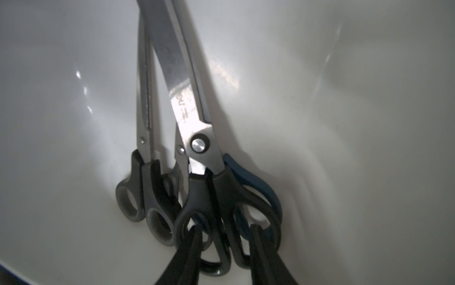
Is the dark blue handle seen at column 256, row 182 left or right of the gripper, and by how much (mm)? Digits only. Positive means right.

18

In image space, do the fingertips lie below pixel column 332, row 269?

no

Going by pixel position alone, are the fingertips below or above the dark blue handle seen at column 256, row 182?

below

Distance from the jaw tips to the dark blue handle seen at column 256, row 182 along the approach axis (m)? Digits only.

0.015

